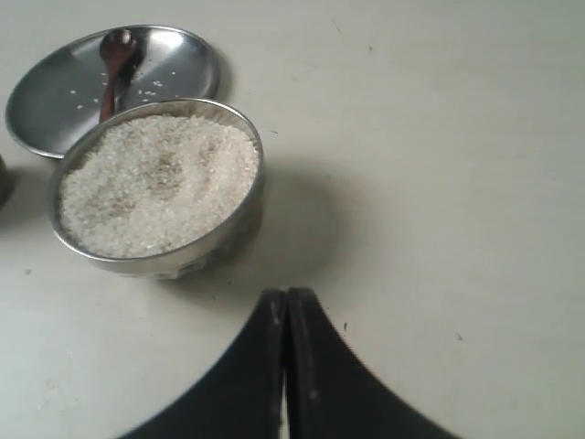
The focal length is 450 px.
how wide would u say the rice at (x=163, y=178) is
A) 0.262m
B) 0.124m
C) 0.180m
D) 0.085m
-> B
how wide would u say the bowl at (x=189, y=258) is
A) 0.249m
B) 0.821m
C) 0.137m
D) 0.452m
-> C
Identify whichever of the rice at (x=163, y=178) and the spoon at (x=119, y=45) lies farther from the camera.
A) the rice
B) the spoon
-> B
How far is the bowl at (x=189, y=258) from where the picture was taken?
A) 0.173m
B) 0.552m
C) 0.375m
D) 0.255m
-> D
